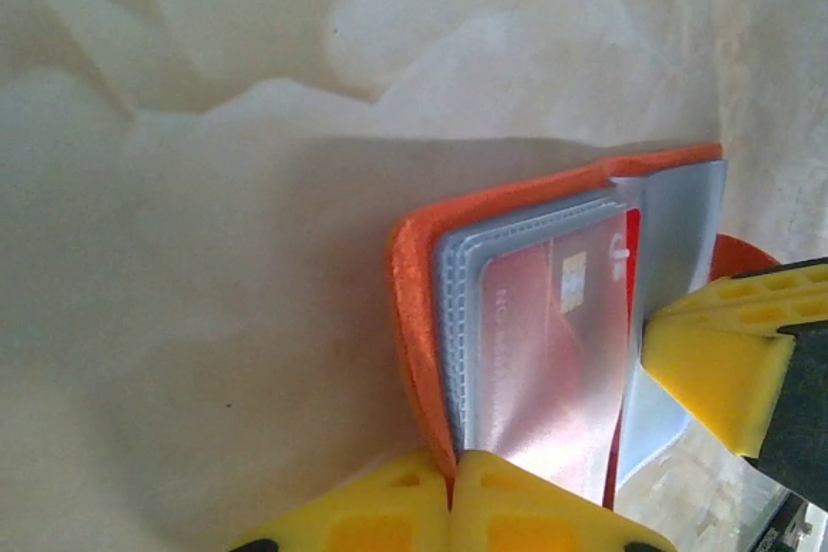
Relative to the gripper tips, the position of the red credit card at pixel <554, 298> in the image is higher.
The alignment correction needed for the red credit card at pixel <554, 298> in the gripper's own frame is 1.9 centimeters to the right and 2.4 centimeters up.
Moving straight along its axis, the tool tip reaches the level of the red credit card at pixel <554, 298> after 2.2 centimeters.
